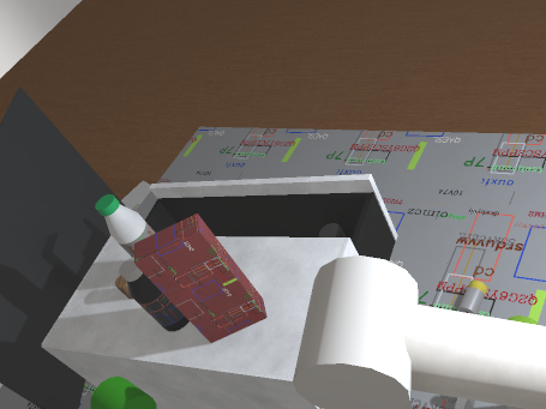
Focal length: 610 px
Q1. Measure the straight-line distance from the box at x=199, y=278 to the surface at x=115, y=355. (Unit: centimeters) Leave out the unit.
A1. 23.4

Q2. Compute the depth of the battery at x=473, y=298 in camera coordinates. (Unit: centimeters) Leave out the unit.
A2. 102.2

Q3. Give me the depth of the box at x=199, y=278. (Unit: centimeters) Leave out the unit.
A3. 73.8

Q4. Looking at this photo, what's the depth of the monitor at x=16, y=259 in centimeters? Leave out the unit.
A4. 115.9

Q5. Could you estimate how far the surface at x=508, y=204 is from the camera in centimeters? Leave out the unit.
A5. 117.2

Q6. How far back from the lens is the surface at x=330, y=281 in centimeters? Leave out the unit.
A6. 54.3

